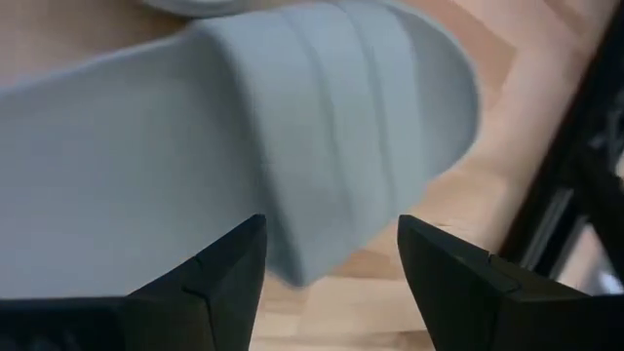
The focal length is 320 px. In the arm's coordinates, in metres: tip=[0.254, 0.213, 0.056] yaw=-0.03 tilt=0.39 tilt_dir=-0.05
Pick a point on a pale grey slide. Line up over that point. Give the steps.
Pale grey slide: at (292, 127)
Spot straight below the gripper: (301, 187)
Offset right in the image: about -0.004 m
Offset up in the image: about 0.028 m
Image right, in the arm's axes = (cos(yaw), sin(yaw)) = (cos(-0.03), sin(-0.03)) = (1.000, -0.030)
Image up, in the arm's axes = (-sin(yaw), cos(yaw)) = (0.030, 1.000)
Move = offset right * image right + offset up * image up = -0.004 * (1.000, -0.030) + 0.028 * (0.030, 1.000) = (-0.003, 0.028) m
Goal = tip + move = (0.254, 0.213) + (-0.003, 0.028) = (0.251, 0.241) m
Distance to move = sqrt((-0.003)^2 + 0.028^2) = 0.028 m
Lined up already (within 0.02 m)? 0.028 >= 0.02, so no
